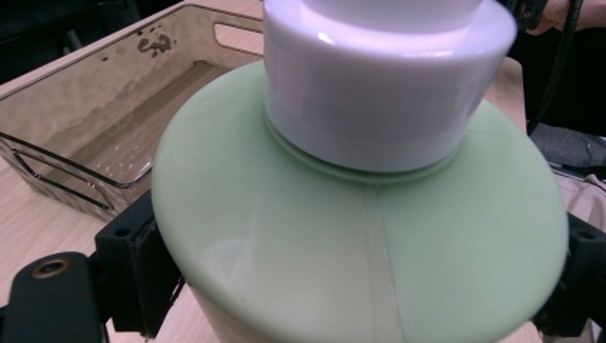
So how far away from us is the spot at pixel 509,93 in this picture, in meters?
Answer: It's about 0.429 m away.
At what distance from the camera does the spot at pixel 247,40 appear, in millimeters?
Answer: 485 mm from the camera.
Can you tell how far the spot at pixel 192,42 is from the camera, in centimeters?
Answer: Roughly 40.3 cm from the viewpoint.
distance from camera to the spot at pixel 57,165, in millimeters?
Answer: It's 206 mm away.
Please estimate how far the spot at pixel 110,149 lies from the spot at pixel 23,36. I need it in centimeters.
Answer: Somewhere around 93.9 cm.
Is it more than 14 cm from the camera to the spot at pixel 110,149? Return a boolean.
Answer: true
